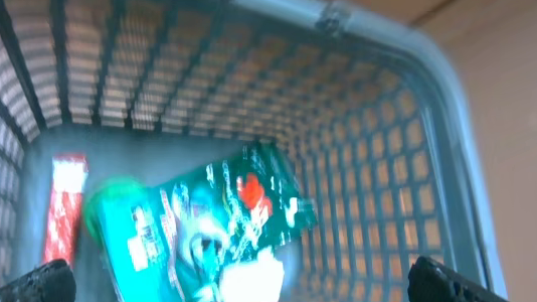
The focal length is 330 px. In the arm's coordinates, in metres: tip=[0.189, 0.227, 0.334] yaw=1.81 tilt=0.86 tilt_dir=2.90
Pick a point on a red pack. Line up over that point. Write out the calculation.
Red pack: at (66, 205)
Where the gripper would land: (121, 260)
Gap right in the picture ≈ -0.050 m
Gap up in the picture ≈ 0.053 m
Picture right, in the arm's axes = (cos(yaw), sin(yaw)) = (cos(1.81), sin(1.81)) = (-0.237, 0.972)
Picture up, in the arm's axes = (-sin(yaw), cos(yaw)) = (-0.972, -0.237)
Move = gap right · picture right + gap up · picture up = -0.050 · (-0.237, 0.972) + 0.053 · (-0.972, -0.237) = (-0.040, -0.061) m
New position = tip + move = (0.189, 0.227) + (-0.040, -0.061) = (0.149, 0.166) m
Distance to move = √((-0.040)² + (-0.061)²) = 0.073 m
Lined up before moving (within 0.02 m)? 0.073 ≥ 0.02, so no
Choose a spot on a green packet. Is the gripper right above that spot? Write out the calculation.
Green packet: at (212, 220)
Where the gripper would land: (121, 260)
Gap right in the picture ≈ 0.110 m
Gap up in the picture ≈ 0.045 m
Picture right, in the arm's axes = (cos(yaw), sin(yaw)) = (cos(1.81), sin(1.81)) = (-0.237, 0.972)
Picture up, in the arm's axes = (-sin(yaw), cos(yaw)) = (-0.972, -0.237)
Move = gap right · picture right + gap up · picture up = 0.110 · (-0.237, 0.972) + 0.045 · (-0.972, -0.237) = (-0.070, 0.096) m
New position = tip + move = (0.189, 0.227) + (-0.070, 0.096) = (0.119, 0.323) m
Distance to move = √((-0.070)² + 0.096²) = 0.119 m
Lined up (within 0.02 m)? 0.119 ≥ 0.02, so no
